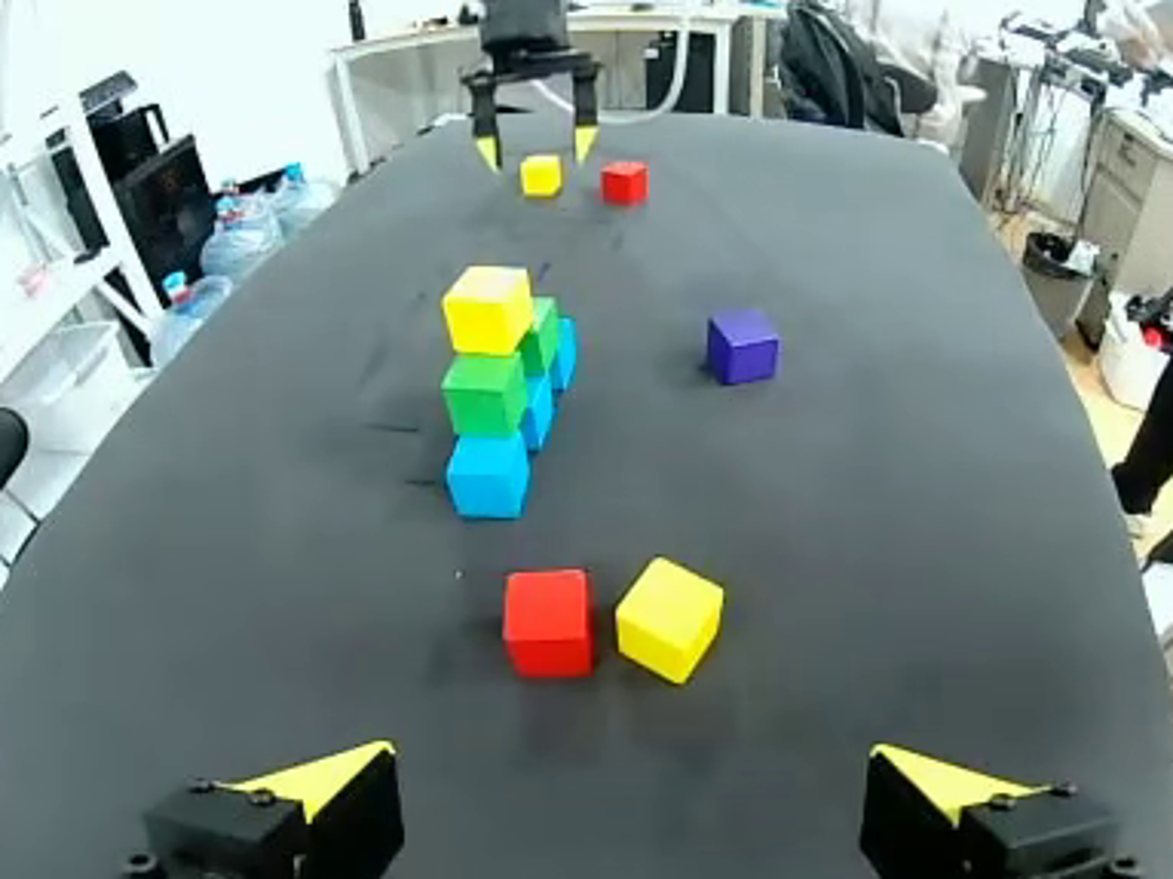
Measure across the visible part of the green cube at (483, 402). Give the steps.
Actual size ≈ 3.5 cm
Endpoints: (483, 356), (483, 433)
Size in pixels = 433 - 356 = 77 px
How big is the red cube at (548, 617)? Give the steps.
Actual size ≈ 4.0 cm
Endpoints: (548, 574), (548, 675)
Size in pixels = 675 - 574 = 101 px
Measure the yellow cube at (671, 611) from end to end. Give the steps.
Actual size ≈ 3.9 cm
Endpoints: (643, 662), (692, 574)
Size in pixels = √((692 - 643)² + (662 - 574)²) = 101 px
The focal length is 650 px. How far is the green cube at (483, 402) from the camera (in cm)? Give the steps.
Depth = focal length × actual size / size in pixels = 650 × 3.5 / 77 = 29.5 cm
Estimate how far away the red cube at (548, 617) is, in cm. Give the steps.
Depth = focal length × actual size / size in pixels = 650 × 4.0 / 101 = 25.7 cm
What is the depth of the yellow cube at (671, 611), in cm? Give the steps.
Depth = focal length × actual size / size in pixels = 650 × 3.9 / 101 = 25.1 cm
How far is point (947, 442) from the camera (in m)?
0.33
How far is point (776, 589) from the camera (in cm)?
27.5
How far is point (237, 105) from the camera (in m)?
1.78
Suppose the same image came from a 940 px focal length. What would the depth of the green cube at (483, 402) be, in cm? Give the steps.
Depth = focal length × actual size / size in pixels = 940 × 3.5 / 77 = 42.7 cm
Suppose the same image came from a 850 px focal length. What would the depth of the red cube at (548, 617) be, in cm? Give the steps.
Depth = focal length × actual size / size in pixels = 850 × 4.0 / 101 = 33.7 cm
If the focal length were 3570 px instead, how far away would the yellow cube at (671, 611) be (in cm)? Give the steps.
Depth = focal length × actual size / size in pixels = 3570 × 3.9 / 101 = 137.9 cm
